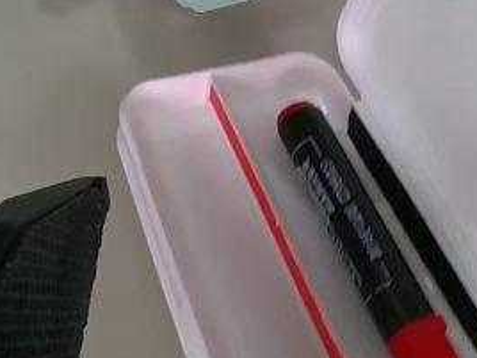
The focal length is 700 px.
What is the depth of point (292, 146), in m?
0.262
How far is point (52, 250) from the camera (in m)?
0.081
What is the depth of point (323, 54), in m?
0.329
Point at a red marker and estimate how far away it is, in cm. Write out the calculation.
Location: (412, 328)
Edges: (357, 283), (402, 258)
Apparent span = sqrt((402 - 357)^2 + (283 - 258)^2) = 51 px
Physical span ≈ 1.7 cm
Distance from the camera = focal length * physical span / apparent span = 700 * 1.7 / 51 = 23.3 cm
